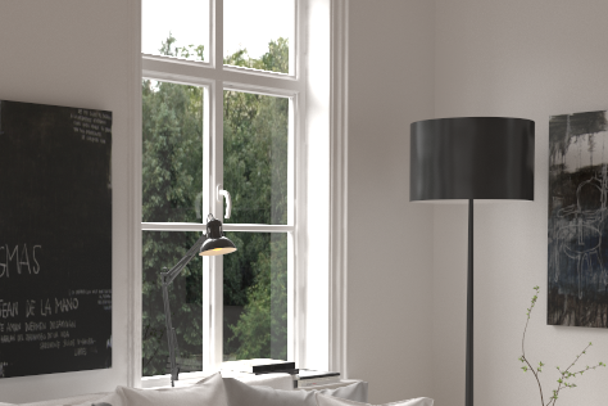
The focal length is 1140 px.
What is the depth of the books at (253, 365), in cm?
466.5
